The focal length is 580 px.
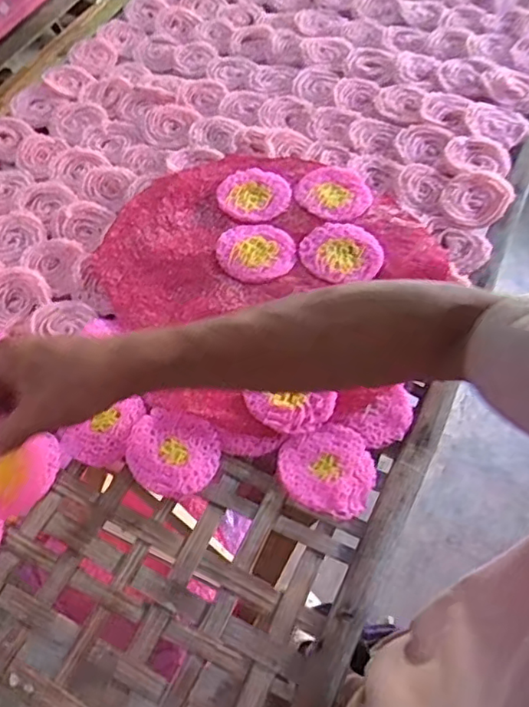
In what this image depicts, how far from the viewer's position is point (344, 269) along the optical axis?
0.597m

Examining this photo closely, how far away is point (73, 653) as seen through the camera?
0.398 m

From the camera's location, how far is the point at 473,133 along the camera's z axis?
0.715m

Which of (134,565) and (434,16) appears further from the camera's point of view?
(434,16)

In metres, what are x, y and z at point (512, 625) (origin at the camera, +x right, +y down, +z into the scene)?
(0.128, 0.151, 0.351)

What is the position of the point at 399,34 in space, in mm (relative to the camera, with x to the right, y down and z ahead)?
(157, -415, 835)

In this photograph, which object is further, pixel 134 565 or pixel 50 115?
pixel 50 115

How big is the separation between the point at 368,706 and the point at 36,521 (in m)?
0.280

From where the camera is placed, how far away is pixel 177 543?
1.490ft

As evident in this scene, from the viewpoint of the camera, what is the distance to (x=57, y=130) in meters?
0.712

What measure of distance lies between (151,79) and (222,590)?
0.659 meters

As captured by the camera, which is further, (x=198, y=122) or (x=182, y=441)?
(x=198, y=122)

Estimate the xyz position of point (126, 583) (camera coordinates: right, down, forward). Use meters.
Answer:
(-0.112, 0.179, 0.430)

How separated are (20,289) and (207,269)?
0.193 meters

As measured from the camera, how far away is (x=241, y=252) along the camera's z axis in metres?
0.600

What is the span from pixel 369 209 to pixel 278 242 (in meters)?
0.102

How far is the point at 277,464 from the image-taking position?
1.638ft

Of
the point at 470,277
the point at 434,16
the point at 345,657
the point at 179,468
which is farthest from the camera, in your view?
the point at 434,16

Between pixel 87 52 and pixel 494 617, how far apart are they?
0.806m

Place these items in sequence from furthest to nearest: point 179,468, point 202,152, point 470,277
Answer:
point 202,152
point 470,277
point 179,468

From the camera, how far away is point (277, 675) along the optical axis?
415 millimetres

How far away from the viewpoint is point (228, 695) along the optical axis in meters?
0.402

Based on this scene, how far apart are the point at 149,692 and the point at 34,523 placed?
0.511ft
